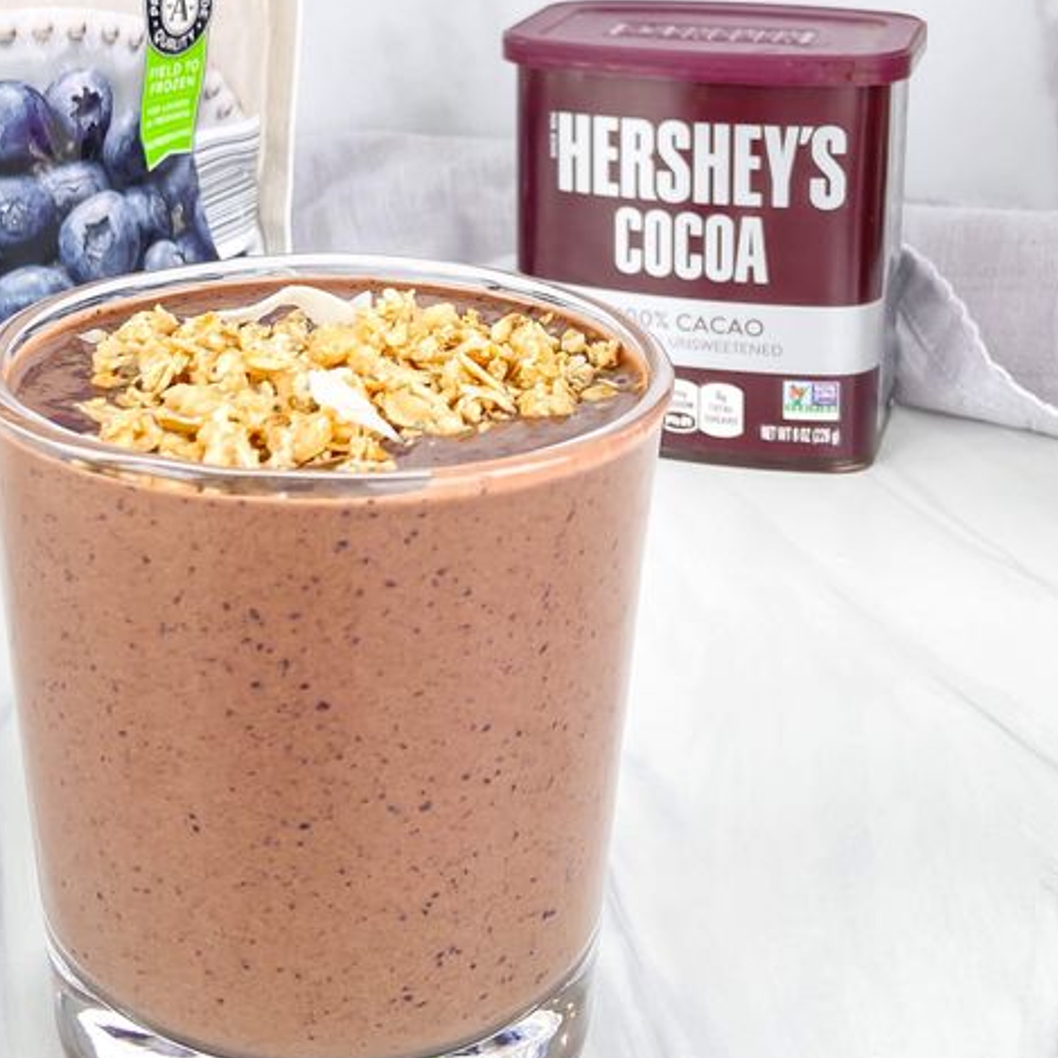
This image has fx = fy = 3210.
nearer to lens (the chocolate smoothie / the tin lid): chocolate smoothie
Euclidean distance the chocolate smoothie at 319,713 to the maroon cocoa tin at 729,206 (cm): 29
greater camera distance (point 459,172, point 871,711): point 459,172
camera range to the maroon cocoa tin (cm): 76
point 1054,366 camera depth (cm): 81
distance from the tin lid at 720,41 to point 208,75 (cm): 13
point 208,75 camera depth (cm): 81
